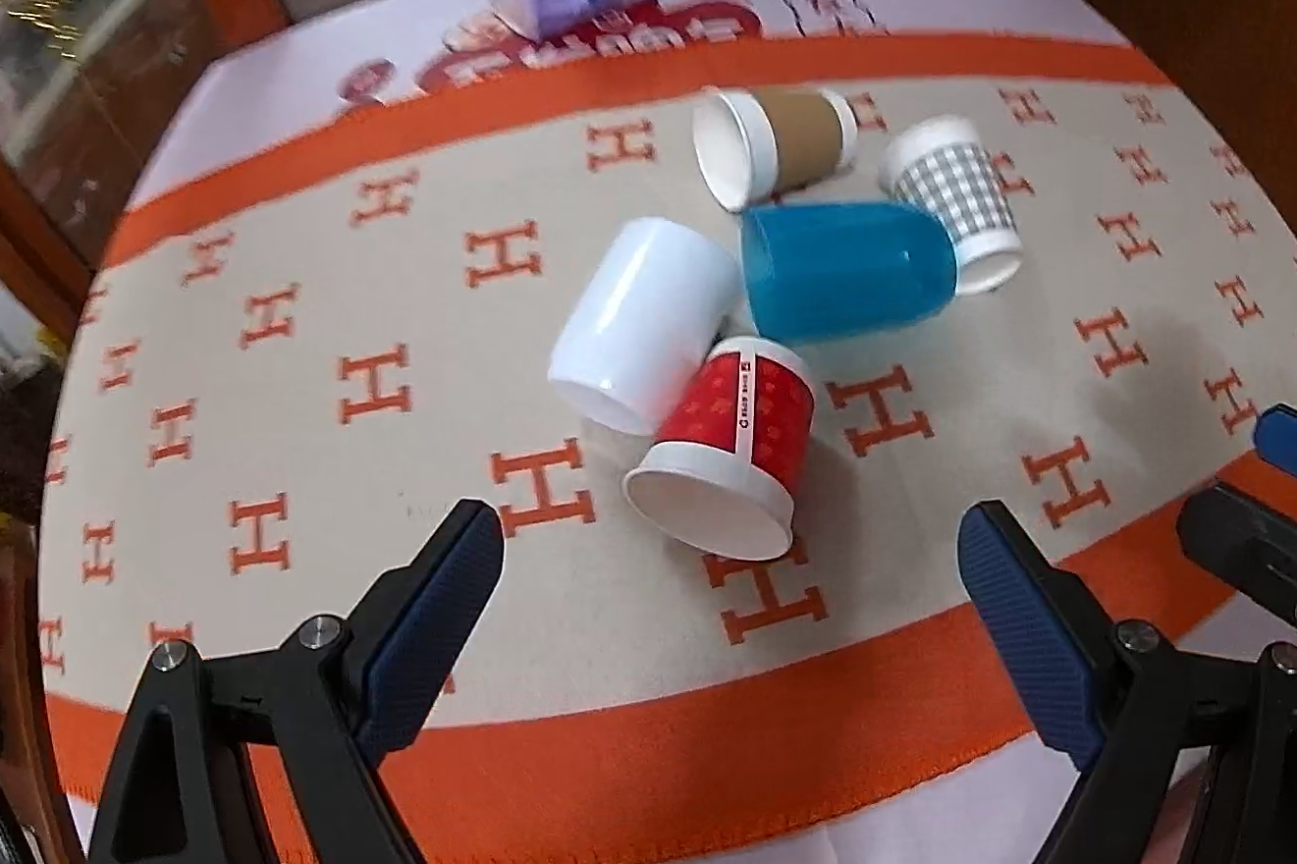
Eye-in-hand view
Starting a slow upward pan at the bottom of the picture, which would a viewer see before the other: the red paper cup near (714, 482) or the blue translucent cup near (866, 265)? the red paper cup
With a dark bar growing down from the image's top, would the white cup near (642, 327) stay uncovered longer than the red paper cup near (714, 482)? no
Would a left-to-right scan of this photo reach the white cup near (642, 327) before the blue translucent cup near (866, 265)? yes
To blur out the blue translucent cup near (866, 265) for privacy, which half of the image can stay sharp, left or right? left
